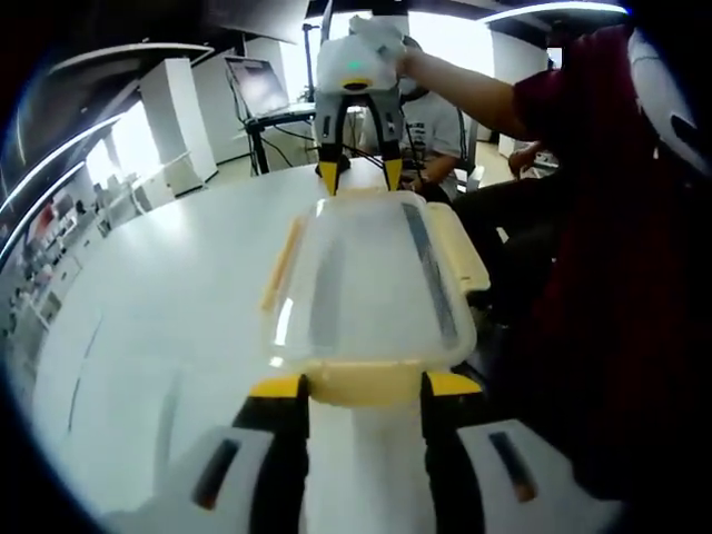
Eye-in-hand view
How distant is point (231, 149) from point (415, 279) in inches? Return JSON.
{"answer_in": 196.0}
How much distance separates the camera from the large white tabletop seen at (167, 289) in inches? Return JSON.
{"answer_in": 10.4}
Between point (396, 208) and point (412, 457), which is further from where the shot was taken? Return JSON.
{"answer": "point (396, 208)"}
